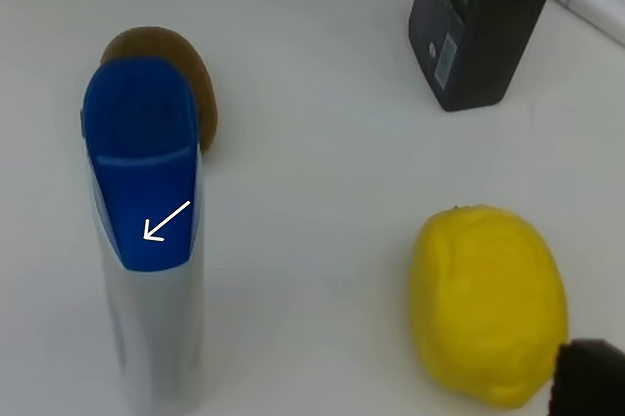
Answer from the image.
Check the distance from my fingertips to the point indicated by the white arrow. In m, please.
About 0.139 m straight-line.
